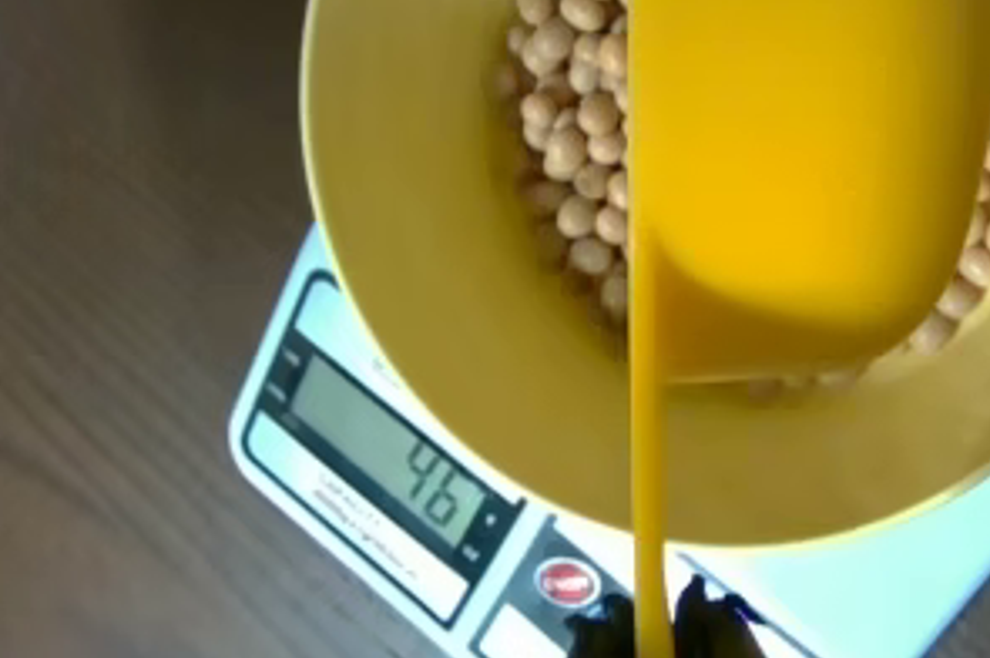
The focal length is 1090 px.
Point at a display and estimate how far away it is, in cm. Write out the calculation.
Location: (397, 461)
Edges: (300, 379), (471, 520)
Span in the image = √((471 - 300)² + (520 - 379)²) = 222 px
Physical span ≈ 5.1 cm
Distance = focal length × physical span / span in the image = 1090 × 5.1 / 222 = 25.0 cm
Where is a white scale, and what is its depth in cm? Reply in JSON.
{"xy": [488, 565], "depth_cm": 23.6}
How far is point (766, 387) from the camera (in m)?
0.18
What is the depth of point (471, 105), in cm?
18.0
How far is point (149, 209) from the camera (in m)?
0.28
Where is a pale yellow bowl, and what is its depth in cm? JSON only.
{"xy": [800, 468], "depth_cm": 15.8}
